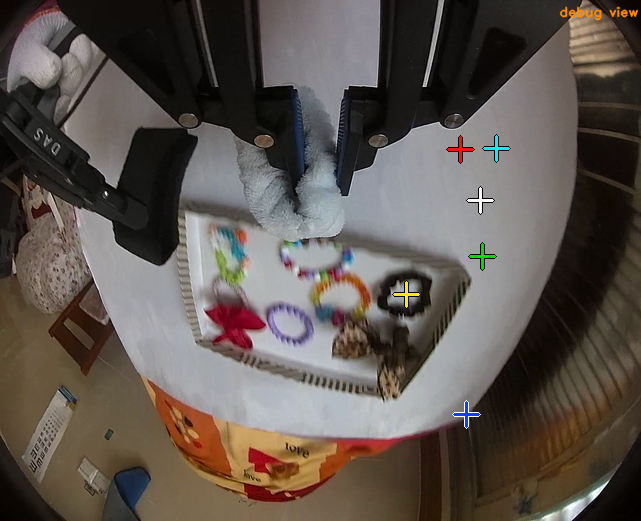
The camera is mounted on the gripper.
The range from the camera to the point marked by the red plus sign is 0.196 m.
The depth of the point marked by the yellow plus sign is 0.272 m.
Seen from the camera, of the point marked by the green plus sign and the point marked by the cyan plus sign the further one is the point marked by the green plus sign.
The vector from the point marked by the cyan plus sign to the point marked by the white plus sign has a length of 0.058 m.
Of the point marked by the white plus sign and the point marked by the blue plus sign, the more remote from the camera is the point marked by the blue plus sign.
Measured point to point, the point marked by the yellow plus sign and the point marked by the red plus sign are 0.170 m apart.
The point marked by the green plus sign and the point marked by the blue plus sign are 0.350 m apart.
